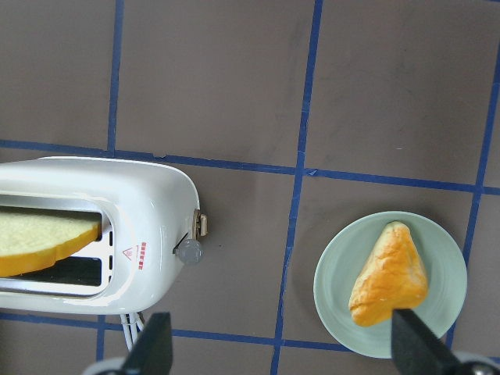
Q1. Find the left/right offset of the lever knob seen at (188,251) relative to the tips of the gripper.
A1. left by 71 mm

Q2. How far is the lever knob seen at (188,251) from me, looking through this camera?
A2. approximately 334 mm

